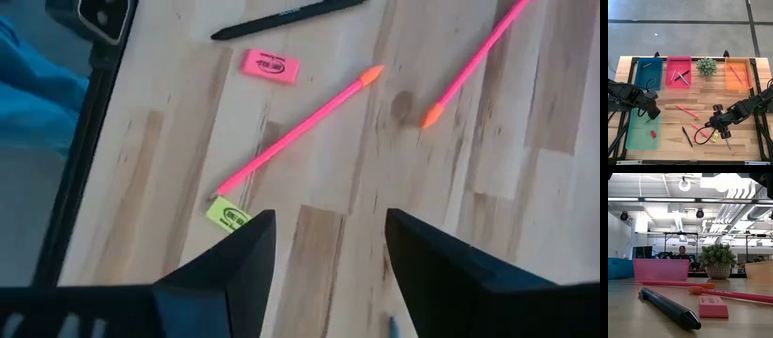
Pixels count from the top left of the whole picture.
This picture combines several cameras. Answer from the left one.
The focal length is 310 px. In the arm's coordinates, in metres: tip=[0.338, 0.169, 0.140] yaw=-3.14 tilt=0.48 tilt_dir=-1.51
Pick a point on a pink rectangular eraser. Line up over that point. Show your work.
Pink rectangular eraser: pixel (270, 64)
Where the gripper would land: (324, 213)
Offset right in the image ≈ -0.045 m
Offset up in the image ≈ 0.126 m
Image right, in the arm's axes = (cos(yaw), sin(yaw)) = (cos(-3.14), sin(-3.14)) = (-1.000, -0.002)
Image up, in the arm's axes = (-sin(yaw), cos(yaw)) = (0.002, -1.000)
Move = offset right × image right + offset up × image up = -0.045 × (-1.000, -0.002) + 0.126 × (0.002, -1.000) = (0.045, -0.126) m
New position = tip + move = (0.338, 0.169) + (0.045, -0.126) = (0.383, 0.043) m
Length of the move = √(0.045² + (-0.126)²) = 0.134 m
Lined up already (within 0.02 m)? 0.134 ≥ 0.02, so no
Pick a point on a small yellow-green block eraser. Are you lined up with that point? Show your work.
Small yellow-green block eraser: pixel (227, 215)
Where the gripper would land: (324, 213)
Offset right in the image ≈ -0.079 m
Offset up in the image ≈ -0.002 m
Image right, in the arm's axes = (cos(yaw), sin(yaw)) = (cos(-3.14), sin(-3.14)) = (-1.000, -0.002)
Image up, in the arm's axes = (-sin(yaw), cos(yaw)) = (0.002, -1.000)
Move = offset right × image right + offset up × image up = -0.079 × (-1.000, -0.002) + (-0.002) × (0.002, -1.000) = (0.079, 0.002) m
New position = tip + move = (0.338, 0.169) + (0.079, 0.002) = (0.417, 0.171) m
Length of the move = √(0.079² + 0.002²) = 0.079 m
Lined up (within 0.02 m)? 0.079 ≥ 0.02, so no
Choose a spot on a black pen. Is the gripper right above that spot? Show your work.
Black pen: pixel (285, 17)
Where the gripper would land: (324, 213)
Offset right in the image ≈ -0.033 m
Offset up in the image ≈ 0.169 m
Image right, in the arm's axes = (cos(yaw), sin(yaw)) = (cos(-3.14), sin(-3.14)) = (-1.000, -0.002)
Image up, in the arm's axes = (-sin(yaw), cos(yaw)) = (0.002, -1.000)
Move = offset right × image right + offset up × image up = -0.033 × (-1.000, -0.002) + 0.169 × (0.002, -1.000) = (0.033, -0.169) m
New position = tip + move = (0.338, 0.169) + (0.033, -0.169) = (0.371, 0.000) m
Length of the move = √(0.033² + (-0.169)²) = 0.172 m
Lined up (within 0.02 m)? 0.172 ≥ 0.02, so no
